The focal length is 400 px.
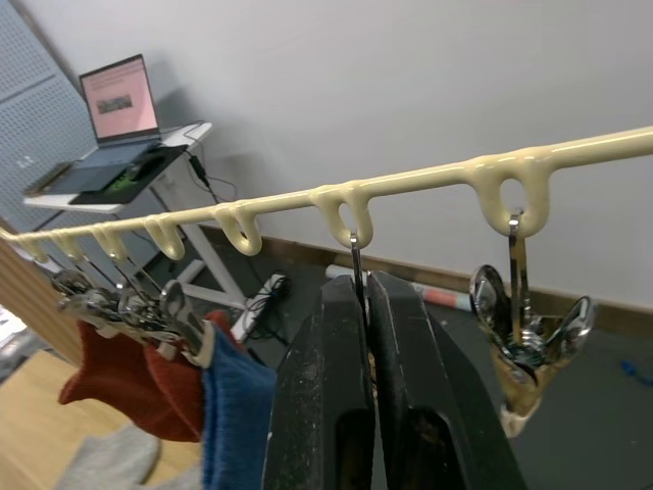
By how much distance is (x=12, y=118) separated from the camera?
53.28 inches

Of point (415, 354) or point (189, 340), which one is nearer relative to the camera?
point (415, 354)

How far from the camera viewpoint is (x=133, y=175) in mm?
1022

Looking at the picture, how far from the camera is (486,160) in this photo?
8.1cm

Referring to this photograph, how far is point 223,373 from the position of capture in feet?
0.628

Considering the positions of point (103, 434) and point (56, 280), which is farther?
point (103, 434)

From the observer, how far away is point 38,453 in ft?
1.345

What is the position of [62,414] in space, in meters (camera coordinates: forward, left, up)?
(0.441, 0.301, -0.197)

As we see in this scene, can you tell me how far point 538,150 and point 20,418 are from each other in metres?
0.598

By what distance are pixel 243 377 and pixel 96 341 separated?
0.097m

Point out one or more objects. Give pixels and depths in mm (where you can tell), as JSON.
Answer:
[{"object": "laptop", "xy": [116, 96], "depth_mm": 1265}, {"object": "metal clip", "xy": [357, 256], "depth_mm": 101}, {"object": "free clip", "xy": [532, 347]}]

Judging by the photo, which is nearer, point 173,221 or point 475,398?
point 475,398

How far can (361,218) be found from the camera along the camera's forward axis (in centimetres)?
9.6

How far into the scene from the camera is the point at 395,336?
71 mm

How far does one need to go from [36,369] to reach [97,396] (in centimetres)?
38.2

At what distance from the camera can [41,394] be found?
477 millimetres

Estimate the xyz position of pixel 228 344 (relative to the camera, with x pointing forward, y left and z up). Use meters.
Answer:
(0.206, 0.052, -0.054)
